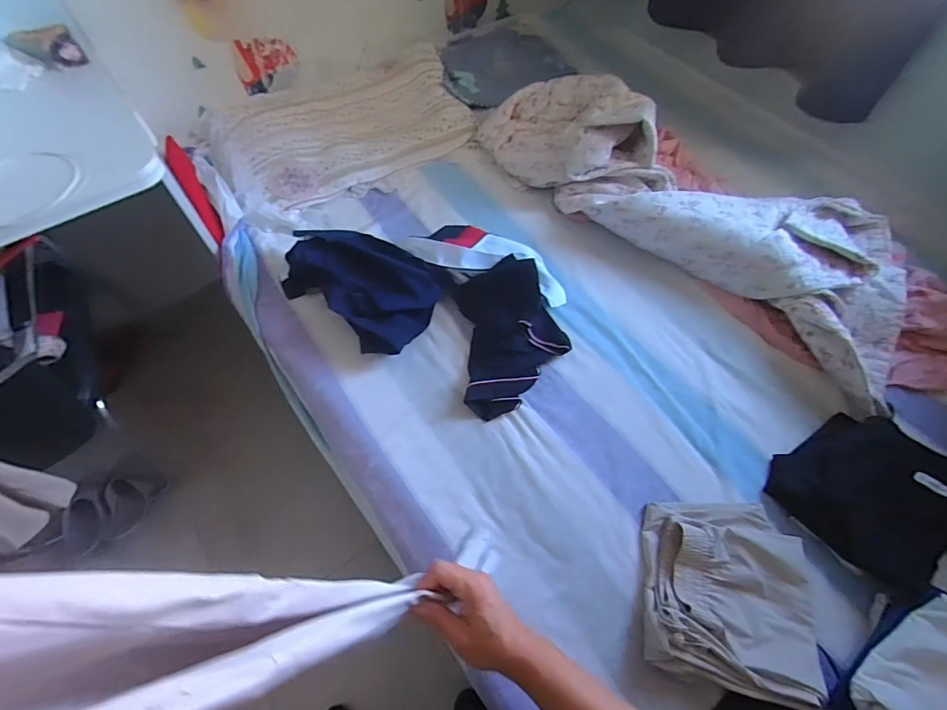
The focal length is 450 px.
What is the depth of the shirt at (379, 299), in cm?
103.5
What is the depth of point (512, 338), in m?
0.923
